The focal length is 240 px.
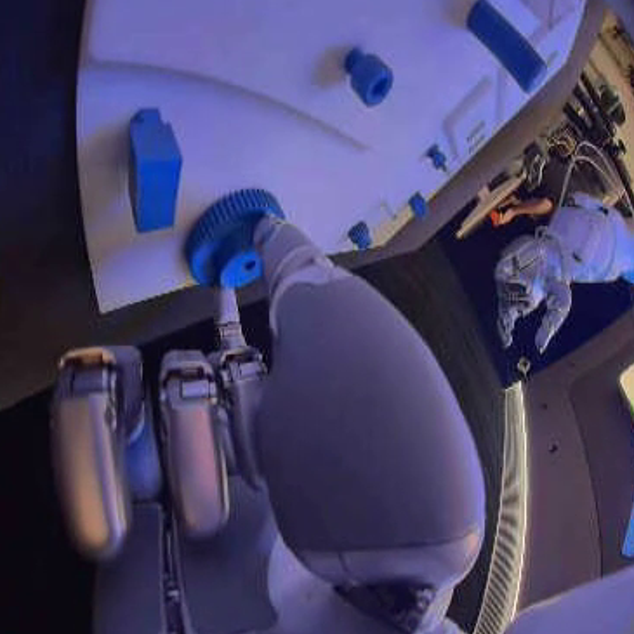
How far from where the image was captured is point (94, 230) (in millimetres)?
65

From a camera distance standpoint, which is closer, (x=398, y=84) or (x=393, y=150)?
(x=398, y=84)

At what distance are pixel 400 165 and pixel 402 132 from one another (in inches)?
1.90

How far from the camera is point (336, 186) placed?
0.16 meters

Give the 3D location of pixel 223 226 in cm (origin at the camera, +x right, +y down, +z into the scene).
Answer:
(-4.5, -3.6, 10.5)

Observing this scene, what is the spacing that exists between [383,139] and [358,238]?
4.35 inches

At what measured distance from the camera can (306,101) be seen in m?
0.07

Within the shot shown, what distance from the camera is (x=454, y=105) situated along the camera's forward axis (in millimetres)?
141

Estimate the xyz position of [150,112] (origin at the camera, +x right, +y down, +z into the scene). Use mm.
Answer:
(-50, -52, 50)

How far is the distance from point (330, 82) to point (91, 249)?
4.41 inches

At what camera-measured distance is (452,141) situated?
0.19 meters

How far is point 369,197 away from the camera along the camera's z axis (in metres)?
0.20

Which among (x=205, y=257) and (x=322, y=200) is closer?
(x=205, y=257)

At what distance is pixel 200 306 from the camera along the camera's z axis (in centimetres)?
19.0

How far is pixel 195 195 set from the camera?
0.09 metres

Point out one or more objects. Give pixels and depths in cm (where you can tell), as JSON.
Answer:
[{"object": "small blue cylinder", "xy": [369, 77], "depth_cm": 6.0}, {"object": "blue block", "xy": [151, 167], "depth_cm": 4.5}, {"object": "gear", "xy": [233, 237], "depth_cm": 11.6}, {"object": "board", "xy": [280, 18]}]

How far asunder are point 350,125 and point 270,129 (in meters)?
0.04

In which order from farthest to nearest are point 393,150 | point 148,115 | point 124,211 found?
point 393,150 > point 124,211 > point 148,115
